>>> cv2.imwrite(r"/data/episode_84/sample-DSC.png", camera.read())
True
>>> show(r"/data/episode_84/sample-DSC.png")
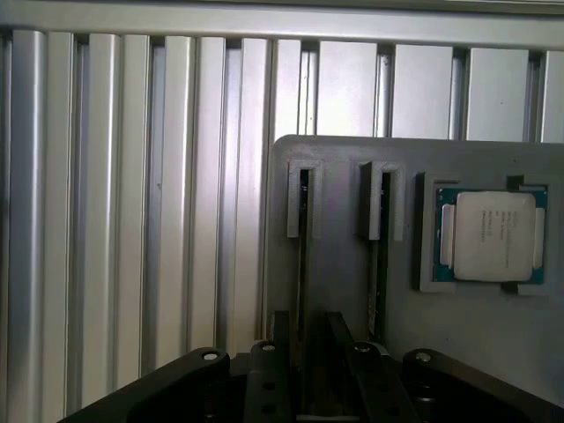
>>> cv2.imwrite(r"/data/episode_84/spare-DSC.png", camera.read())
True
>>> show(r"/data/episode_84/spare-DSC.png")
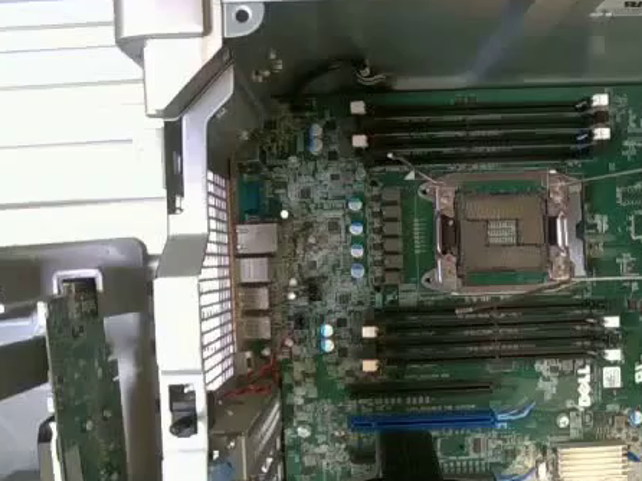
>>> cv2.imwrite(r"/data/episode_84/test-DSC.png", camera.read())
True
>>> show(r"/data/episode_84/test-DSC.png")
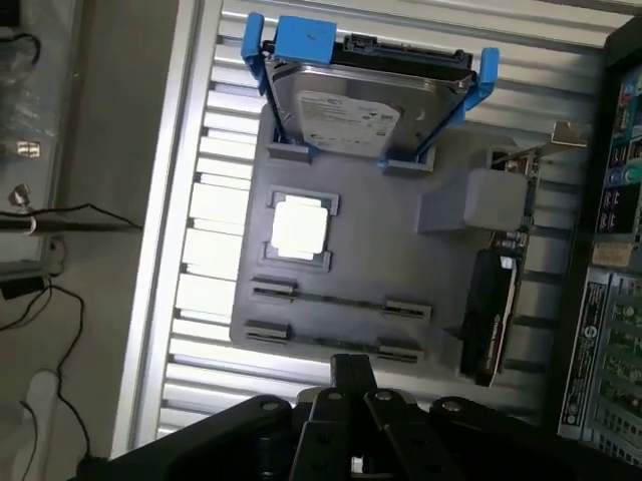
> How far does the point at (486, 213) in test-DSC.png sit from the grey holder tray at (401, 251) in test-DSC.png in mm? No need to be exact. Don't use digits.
One hundred thirty-nine millimetres
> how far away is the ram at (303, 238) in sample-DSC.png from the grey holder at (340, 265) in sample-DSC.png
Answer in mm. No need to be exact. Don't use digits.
Twenty-four millimetres
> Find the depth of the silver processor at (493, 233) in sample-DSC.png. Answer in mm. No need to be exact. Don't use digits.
One hundred sixty-one millimetres
